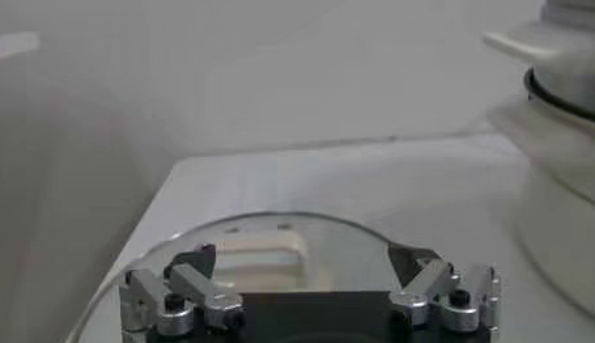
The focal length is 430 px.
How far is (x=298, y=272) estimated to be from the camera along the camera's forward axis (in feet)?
1.038

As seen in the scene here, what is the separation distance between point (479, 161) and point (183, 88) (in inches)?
16.26

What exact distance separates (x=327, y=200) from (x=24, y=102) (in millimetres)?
473

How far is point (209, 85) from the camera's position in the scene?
606 millimetres

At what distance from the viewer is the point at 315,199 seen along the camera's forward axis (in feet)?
1.650

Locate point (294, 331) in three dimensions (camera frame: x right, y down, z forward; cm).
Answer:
(-0.1, 5.3, 14.5)

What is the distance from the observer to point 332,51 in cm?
58.7

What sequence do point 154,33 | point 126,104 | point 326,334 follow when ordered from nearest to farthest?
point 326,334
point 154,33
point 126,104

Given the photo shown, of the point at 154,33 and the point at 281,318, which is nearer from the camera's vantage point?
the point at 281,318

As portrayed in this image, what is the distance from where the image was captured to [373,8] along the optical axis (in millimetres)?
561

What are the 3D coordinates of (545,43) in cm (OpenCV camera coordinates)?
(15.0, -7.7, 26.1)

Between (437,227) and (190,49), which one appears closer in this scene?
(437,227)

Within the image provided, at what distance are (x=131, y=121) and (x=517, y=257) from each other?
0.524 metres

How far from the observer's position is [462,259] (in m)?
0.388

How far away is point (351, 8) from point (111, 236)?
52.2 cm

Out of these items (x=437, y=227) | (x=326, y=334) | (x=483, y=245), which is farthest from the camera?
(x=437, y=227)

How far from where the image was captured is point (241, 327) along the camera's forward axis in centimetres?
14.9

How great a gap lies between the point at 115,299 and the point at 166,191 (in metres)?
0.202

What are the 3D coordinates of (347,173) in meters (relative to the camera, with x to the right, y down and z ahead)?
(0.063, 0.002, 0.558)

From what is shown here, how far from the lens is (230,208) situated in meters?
0.492

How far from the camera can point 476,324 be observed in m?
0.150

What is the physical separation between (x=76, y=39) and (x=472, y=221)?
0.553 meters

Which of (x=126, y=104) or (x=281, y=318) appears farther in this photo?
(x=126, y=104)
